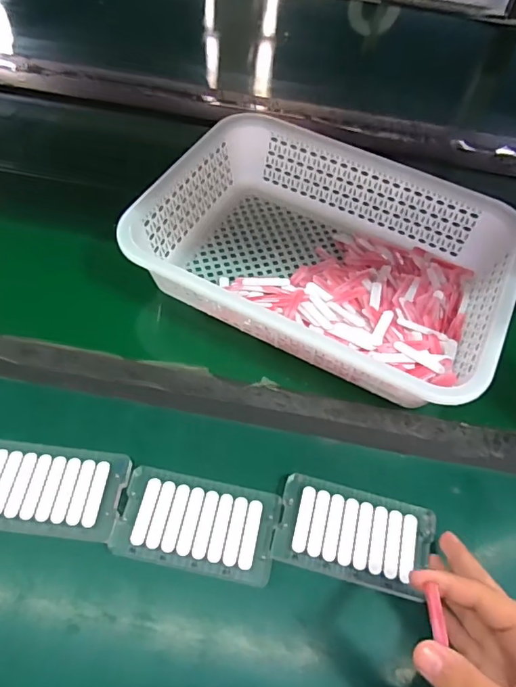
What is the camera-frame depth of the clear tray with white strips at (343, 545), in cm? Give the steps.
Edges: (281, 516), (428, 556)
True size across the view ≈ 12.0 cm
Size in the image = sqrt((428 - 281)^2 + (556 - 516)^2) = 152 px
Focal length ≈ 500 px
Depth = focal length * true size / size in the image = 500 * 12.0 / 152 = 39.5 cm
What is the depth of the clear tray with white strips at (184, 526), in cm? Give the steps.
Edges: (113, 526), (271, 561)
True size across the view ≈ 12.7 cm
Size in the image = sqrt((271 - 113)^2 + (561 - 526)^2) = 162 px
Depth = focal length * true size / size in the image = 500 * 12.7 / 162 = 39.2 cm
